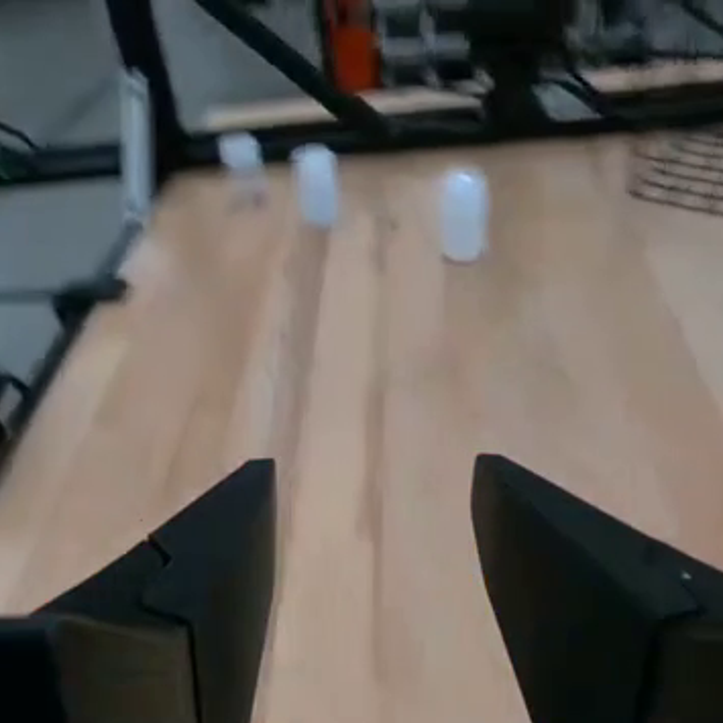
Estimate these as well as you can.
Robot, how far are your fingertips from the tiny white round vial at <465, 196> in millimeters? Reply in plain English. -> roughly 413mm
